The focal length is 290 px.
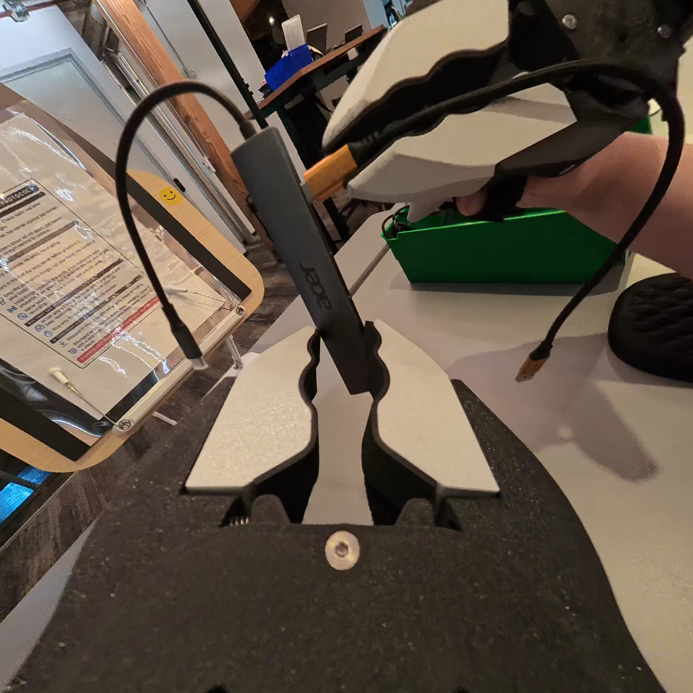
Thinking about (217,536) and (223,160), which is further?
(223,160)

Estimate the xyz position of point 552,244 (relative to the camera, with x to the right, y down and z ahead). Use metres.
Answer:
(0.232, -0.115, 0.328)

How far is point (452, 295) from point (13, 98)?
637 millimetres

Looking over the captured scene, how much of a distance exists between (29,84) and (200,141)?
5.696 feet

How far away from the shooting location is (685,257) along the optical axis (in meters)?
0.192

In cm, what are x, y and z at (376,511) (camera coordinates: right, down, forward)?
(2.9, 15.7, 27.7)

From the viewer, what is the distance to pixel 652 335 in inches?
10.09

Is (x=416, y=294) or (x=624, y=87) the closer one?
(x=624, y=87)

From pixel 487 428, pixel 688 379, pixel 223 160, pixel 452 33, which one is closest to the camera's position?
pixel 487 428

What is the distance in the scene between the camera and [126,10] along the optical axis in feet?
6.638

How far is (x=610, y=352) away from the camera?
0.923 ft

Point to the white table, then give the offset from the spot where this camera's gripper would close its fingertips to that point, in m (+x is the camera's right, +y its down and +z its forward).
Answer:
[469,337], offset (0.159, -0.003, 0.230)

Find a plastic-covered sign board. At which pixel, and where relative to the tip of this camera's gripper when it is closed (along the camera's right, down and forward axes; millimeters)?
[94, 281], offset (-296, -68, 198)

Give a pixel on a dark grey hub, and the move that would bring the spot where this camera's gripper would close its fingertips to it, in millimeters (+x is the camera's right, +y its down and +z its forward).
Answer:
(296,225), offset (-18, -37, -34)

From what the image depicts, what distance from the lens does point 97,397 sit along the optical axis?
0.329 metres

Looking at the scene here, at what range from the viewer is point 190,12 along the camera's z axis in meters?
3.925

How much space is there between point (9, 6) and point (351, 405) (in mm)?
4484

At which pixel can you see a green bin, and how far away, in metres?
(506, 251), 0.367 metres

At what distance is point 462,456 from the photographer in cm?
7.0

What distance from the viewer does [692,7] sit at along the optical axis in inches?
4.48

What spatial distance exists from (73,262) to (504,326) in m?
0.515
